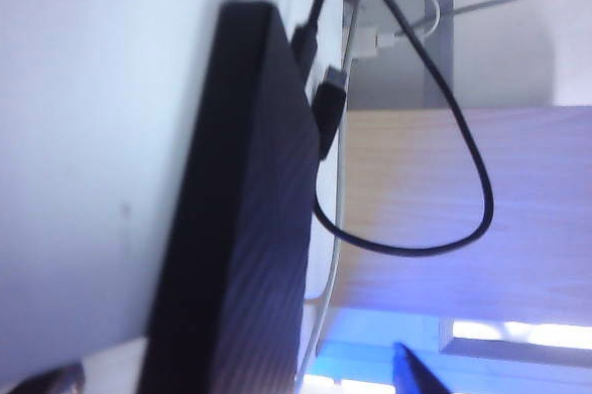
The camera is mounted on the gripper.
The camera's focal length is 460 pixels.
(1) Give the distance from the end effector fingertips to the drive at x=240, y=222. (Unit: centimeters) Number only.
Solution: 2.7
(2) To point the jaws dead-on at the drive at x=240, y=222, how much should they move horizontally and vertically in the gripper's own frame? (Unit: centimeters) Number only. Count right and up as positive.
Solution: 0.1, 2.3
